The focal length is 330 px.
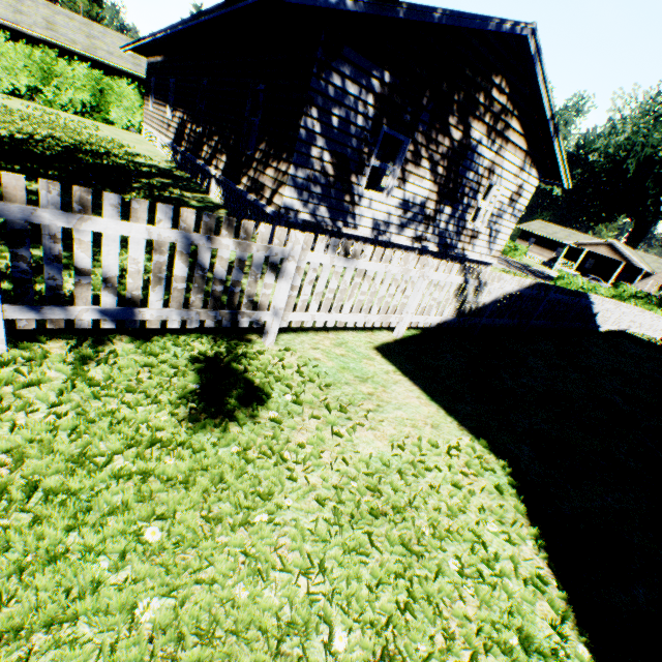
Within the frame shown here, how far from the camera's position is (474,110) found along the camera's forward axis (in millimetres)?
9062

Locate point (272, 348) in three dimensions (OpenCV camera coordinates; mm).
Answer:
(-739, 216, 4188)

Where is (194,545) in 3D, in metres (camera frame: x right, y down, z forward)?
(-0.79, 1.24, 1.92)

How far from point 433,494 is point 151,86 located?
24.7 m

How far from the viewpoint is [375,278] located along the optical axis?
4.74 metres

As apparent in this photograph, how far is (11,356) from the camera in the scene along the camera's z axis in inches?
109

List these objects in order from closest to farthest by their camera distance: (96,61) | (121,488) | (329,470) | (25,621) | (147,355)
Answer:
(25,621) < (121,488) < (329,470) < (147,355) < (96,61)

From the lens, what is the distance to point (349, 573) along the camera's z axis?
81.2 inches

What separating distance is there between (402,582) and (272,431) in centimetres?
146

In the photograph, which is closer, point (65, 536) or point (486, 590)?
point (65, 536)

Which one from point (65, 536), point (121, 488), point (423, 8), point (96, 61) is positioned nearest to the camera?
point (65, 536)

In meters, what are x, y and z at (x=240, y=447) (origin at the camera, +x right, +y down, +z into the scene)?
(-0.72, 0.92, 2.62)

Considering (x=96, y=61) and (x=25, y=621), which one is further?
(x=96, y=61)

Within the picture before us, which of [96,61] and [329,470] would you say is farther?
[96,61]

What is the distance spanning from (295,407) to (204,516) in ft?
4.56

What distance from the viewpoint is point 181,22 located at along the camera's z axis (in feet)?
29.4

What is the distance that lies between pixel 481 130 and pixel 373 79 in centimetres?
424

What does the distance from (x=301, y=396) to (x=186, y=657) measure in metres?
2.20

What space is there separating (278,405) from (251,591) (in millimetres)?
1549

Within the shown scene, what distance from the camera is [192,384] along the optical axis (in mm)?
3145

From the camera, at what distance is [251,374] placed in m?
3.40

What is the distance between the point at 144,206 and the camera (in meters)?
2.78

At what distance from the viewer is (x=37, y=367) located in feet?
8.77
